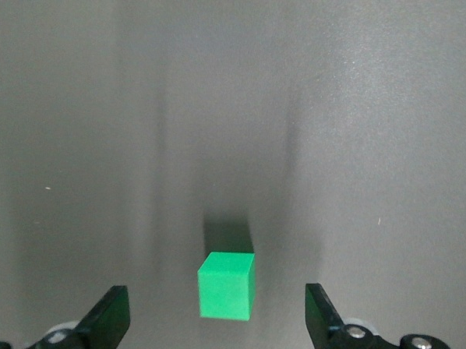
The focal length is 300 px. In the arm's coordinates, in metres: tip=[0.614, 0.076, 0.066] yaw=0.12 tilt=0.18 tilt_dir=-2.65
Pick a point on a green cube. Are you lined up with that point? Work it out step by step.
Green cube: pixel (227, 286)
Where the gripper would land: (229, 277)
Gap right in the picture ≈ -0.002 m
Gap up in the picture ≈ -0.006 m
Picture right, in the arm's axes = (cos(yaw), sin(yaw)) = (cos(0.12), sin(0.12)) = (0.993, 0.120)
Picture up, in the arm's axes = (-sin(yaw), cos(yaw)) = (-0.120, 0.993)
Move = gap right · picture right + gap up · picture up = -0.002 · (0.993, 0.120) + (-0.006) · (-0.120, 0.993) = (-0.001, -0.006) m
New position = tip + move = (0.614, 0.076) + (-0.001, -0.006) = (0.613, 0.070) m
Distance to move = √((-0.001)² + (-0.006)²) = 0.006 m
Lined up (within 0.02 m)? 0.006 < 0.02, so yes
